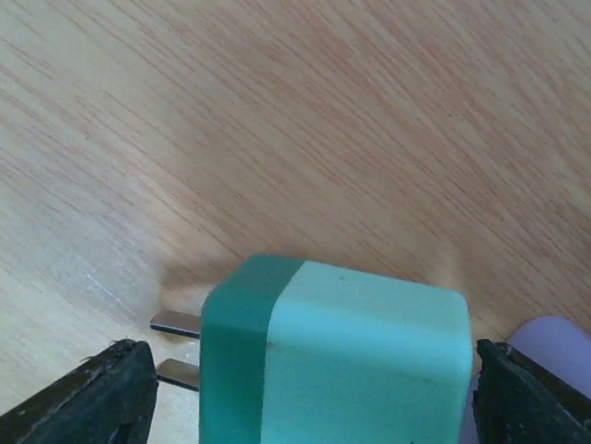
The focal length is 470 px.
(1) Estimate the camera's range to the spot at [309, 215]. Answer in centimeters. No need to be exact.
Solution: 10 centimeters
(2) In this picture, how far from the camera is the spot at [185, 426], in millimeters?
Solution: 115 millimeters
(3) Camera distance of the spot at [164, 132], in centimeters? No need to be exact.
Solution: 9 centimeters
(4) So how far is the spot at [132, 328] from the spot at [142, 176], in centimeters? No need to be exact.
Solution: 3 centimeters
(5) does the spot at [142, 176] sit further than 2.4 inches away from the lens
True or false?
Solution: true
